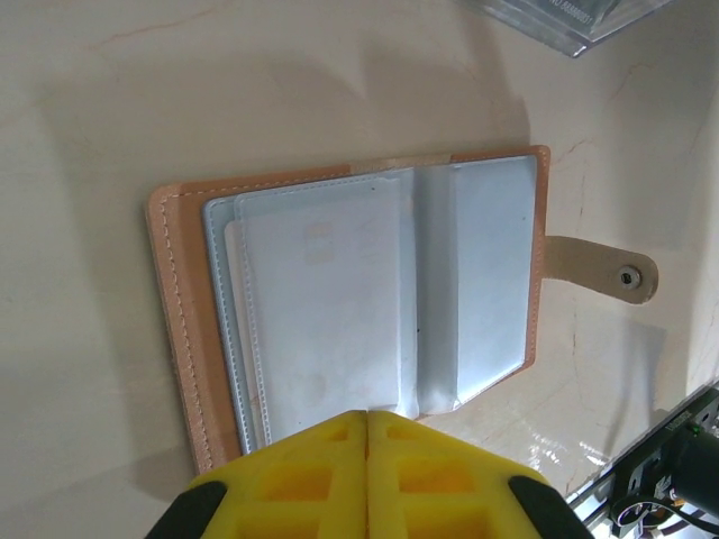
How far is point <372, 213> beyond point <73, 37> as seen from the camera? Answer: About 43 mm
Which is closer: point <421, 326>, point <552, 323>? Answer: Point <421, 326>
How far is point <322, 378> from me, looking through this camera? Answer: About 136 mm
